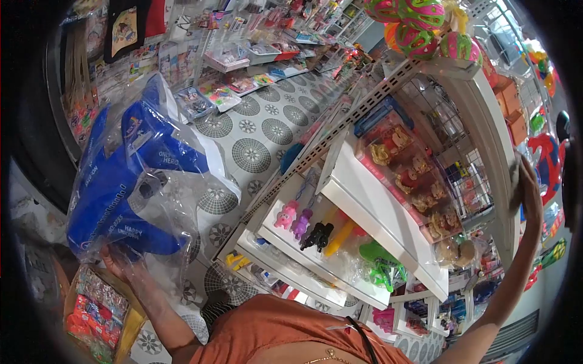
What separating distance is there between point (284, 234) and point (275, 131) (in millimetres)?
1583

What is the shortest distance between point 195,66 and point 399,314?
273.5cm

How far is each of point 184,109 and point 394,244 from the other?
158.8cm

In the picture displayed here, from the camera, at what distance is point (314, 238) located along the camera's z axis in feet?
1.88

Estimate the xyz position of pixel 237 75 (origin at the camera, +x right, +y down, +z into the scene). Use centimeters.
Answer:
(-67.2, -129.1, 183.3)

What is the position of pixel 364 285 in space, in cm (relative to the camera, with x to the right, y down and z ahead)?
(27.6, 39.7, 61.4)

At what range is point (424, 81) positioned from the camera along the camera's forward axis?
1.259 ft

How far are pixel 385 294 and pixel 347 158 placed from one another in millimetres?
671

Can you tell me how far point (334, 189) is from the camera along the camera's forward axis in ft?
1.05

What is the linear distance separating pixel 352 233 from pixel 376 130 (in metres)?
0.40

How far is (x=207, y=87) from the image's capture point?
151.2 cm

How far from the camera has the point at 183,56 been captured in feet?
3.16

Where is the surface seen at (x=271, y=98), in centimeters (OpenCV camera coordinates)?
(-29.5, -109.9, 216.7)

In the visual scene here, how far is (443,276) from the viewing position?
1.456 ft

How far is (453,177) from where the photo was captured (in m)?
0.49

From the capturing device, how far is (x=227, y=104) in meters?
1.58

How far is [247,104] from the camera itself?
1884 millimetres
